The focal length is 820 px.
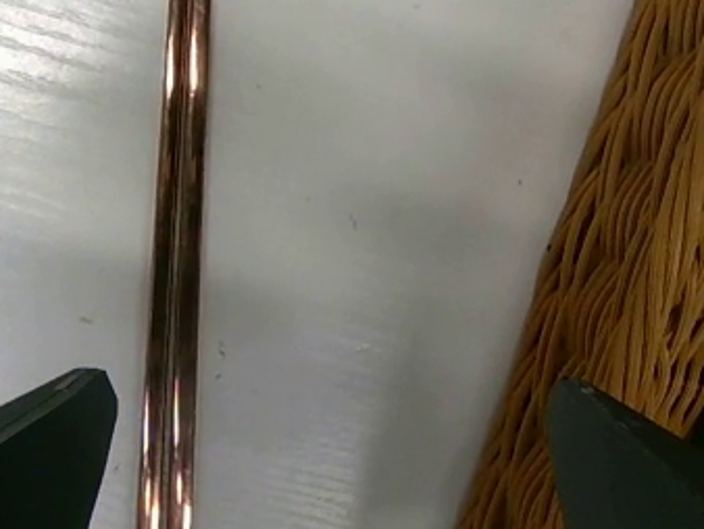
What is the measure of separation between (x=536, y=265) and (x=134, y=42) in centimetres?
12.4

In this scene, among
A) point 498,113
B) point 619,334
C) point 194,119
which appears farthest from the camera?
point 498,113

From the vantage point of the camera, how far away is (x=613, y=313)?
19.2cm

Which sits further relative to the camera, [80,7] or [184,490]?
[184,490]

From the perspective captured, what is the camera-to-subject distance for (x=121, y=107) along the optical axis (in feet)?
0.655

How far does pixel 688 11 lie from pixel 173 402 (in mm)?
164

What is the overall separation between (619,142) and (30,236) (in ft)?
0.497

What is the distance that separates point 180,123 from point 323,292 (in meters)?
0.057

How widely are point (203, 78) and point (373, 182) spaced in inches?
2.02

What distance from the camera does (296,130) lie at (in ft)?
0.693

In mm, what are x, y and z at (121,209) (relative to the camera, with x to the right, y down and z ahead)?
(-57, -14, 204)

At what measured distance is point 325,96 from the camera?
21.2cm

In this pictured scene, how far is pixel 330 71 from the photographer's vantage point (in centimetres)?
21.1

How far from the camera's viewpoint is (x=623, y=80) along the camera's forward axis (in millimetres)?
221

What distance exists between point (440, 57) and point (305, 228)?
2.25 inches

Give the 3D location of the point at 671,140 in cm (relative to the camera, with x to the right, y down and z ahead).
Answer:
(7.4, -2.8, 18.9)

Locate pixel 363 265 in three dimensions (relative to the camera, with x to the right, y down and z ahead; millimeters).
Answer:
(3, 0, 223)

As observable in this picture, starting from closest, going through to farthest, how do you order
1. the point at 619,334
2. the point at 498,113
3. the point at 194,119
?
the point at 619,334 < the point at 194,119 < the point at 498,113

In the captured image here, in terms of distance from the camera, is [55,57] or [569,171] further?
[569,171]

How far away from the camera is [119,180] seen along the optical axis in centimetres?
20.3

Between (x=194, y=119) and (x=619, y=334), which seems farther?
(x=194, y=119)

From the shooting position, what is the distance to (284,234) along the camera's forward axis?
0.707ft

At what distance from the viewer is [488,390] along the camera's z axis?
24.0cm
